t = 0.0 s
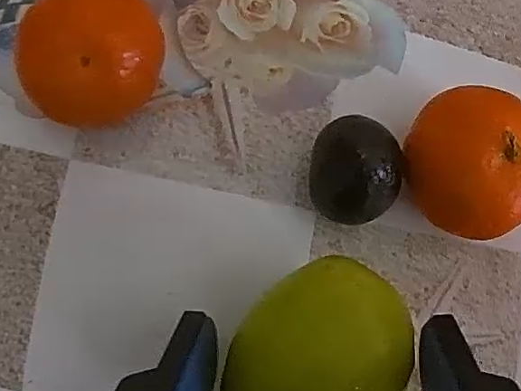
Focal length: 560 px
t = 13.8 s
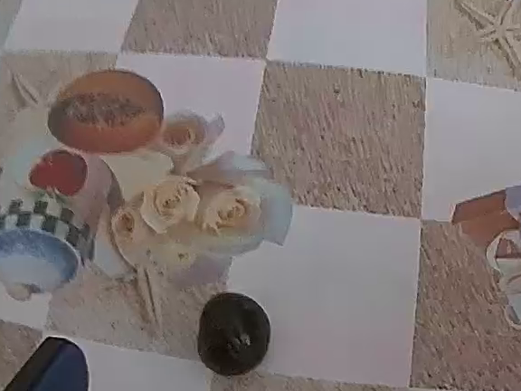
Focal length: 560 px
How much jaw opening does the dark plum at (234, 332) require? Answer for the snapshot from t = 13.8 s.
0.023 metres
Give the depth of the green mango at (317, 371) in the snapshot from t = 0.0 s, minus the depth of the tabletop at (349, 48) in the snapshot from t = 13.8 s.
-0.127 metres
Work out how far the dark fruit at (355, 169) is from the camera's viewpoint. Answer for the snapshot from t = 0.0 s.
0.130 metres
